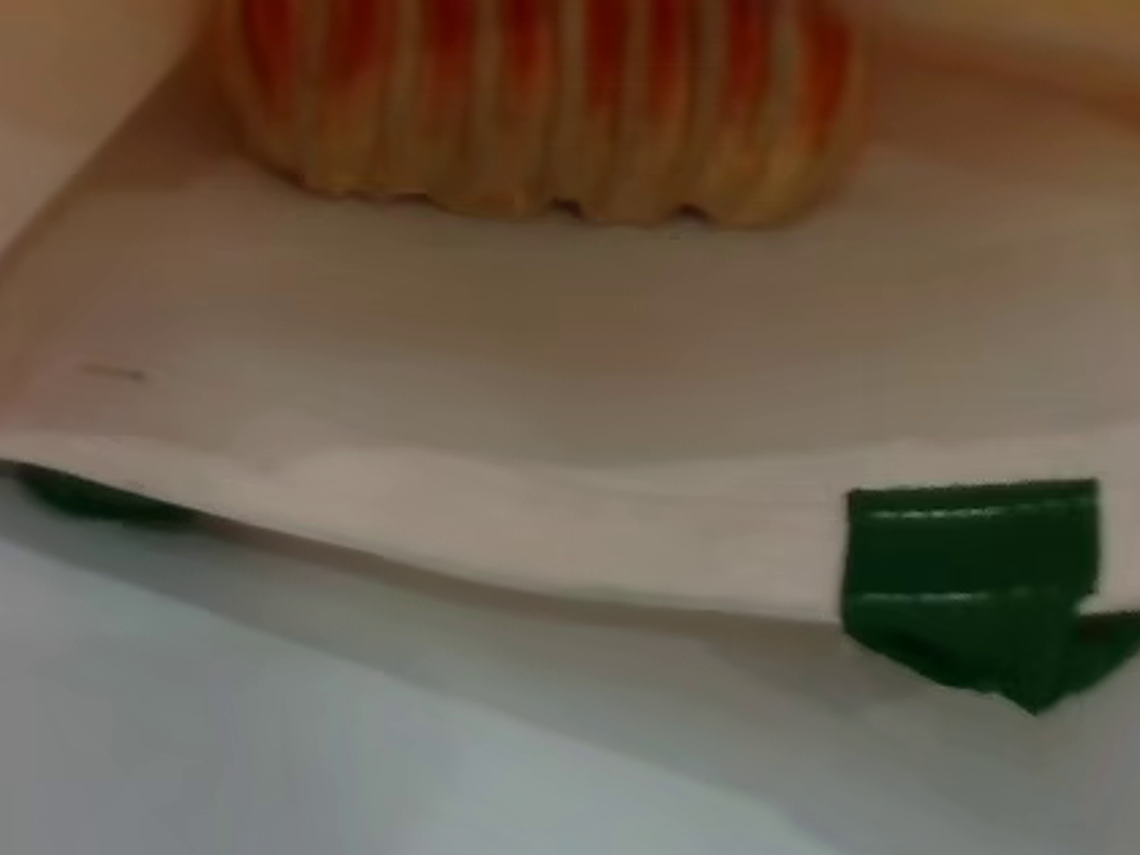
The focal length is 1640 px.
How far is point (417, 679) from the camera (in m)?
0.28
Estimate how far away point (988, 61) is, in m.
0.35
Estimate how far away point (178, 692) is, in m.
0.28
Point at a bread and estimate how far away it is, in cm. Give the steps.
Position in the image: (629, 110)
Opposite edges: (240, 113), (863, 113)
Size in pixels = 863 − 240 = 623 px
True size ≈ 12.5 cm
Distance = focal length × true size / size in pixels = 1640 × 12.5 / 623 = 32.9 cm
